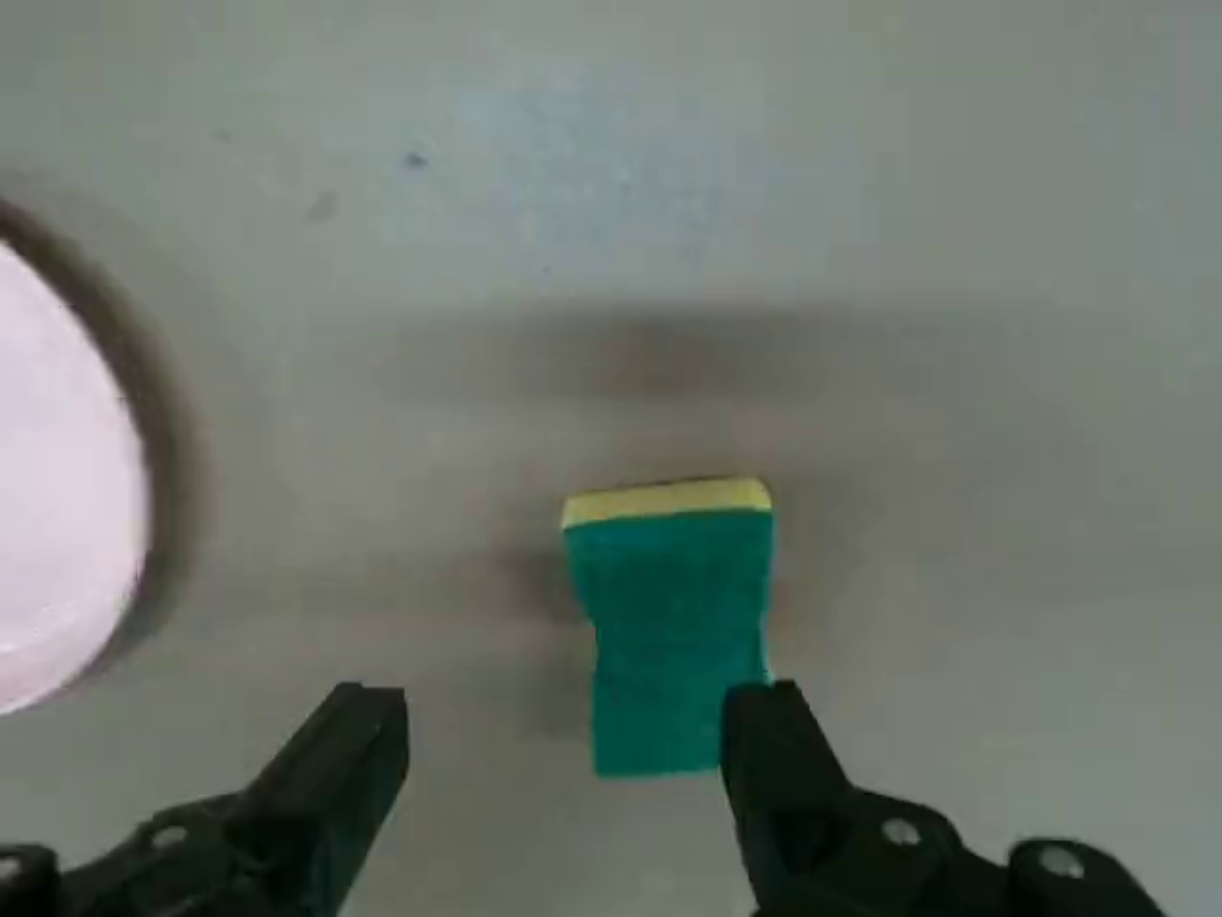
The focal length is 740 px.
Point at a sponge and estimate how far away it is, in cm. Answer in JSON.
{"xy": [669, 558], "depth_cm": 24.6}
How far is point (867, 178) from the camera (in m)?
0.236
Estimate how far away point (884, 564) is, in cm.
27.3
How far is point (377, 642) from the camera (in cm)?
28.5
